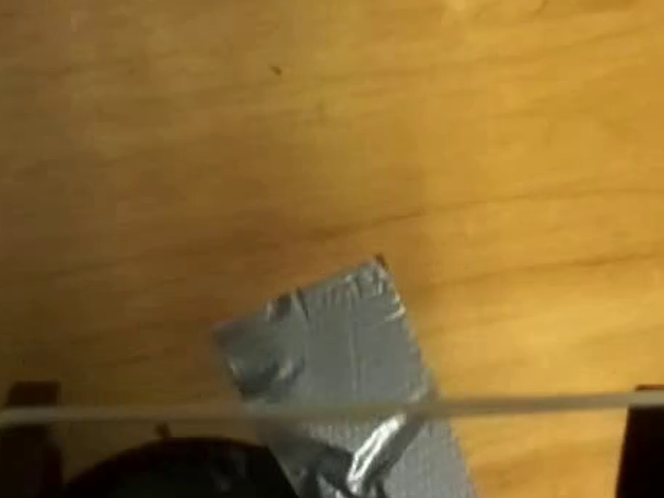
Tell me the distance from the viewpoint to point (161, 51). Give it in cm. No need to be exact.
Its depth is about 25 centimeters.

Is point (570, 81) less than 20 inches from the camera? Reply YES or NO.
YES

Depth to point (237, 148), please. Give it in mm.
Approximately 258 millimeters.

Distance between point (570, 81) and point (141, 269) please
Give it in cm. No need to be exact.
Around 12 centimeters, point to point.

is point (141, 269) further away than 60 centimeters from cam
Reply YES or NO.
NO

